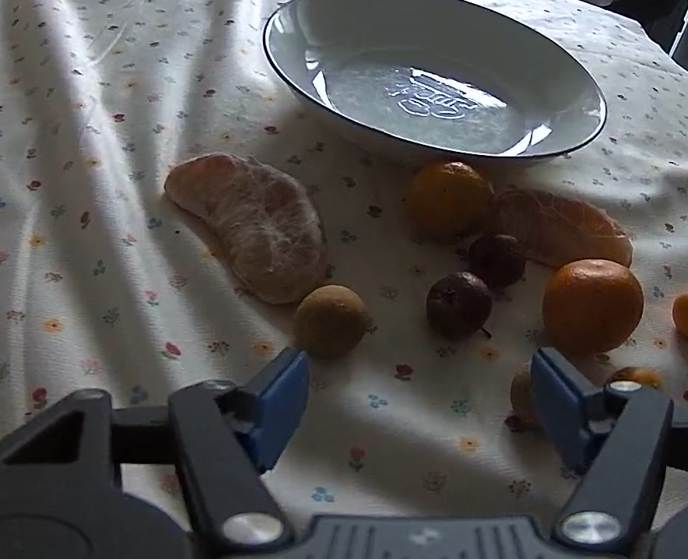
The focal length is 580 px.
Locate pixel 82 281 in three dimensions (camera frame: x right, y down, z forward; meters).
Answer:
(-0.110, 0.003, 0.224)

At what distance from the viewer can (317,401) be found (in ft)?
0.67

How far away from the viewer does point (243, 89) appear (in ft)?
1.07

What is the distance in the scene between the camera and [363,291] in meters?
0.24

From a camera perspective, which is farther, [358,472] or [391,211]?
[391,211]

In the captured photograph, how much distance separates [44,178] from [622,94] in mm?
416

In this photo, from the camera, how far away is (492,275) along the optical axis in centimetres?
24.7

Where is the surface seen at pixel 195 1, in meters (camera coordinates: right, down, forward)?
(-0.124, -0.215, 0.411)

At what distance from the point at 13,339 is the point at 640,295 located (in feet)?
0.82

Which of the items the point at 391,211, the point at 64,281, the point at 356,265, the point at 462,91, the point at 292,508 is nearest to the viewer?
the point at 292,508

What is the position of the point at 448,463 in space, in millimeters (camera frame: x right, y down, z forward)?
(35, 64, 192)

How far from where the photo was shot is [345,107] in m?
0.32

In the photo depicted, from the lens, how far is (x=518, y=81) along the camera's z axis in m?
0.36

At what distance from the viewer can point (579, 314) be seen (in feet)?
0.71

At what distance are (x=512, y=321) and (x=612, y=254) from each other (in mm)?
68

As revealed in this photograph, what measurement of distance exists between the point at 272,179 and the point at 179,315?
0.07 metres

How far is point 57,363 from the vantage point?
194 mm

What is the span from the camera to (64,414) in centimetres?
8.8

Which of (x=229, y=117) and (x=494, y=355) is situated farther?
(x=229, y=117)

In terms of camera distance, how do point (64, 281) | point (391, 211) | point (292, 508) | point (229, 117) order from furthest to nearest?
point (229, 117), point (391, 211), point (64, 281), point (292, 508)

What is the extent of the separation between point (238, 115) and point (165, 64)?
0.07 meters

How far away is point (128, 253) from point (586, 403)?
18.7 cm

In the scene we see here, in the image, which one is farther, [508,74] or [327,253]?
[508,74]
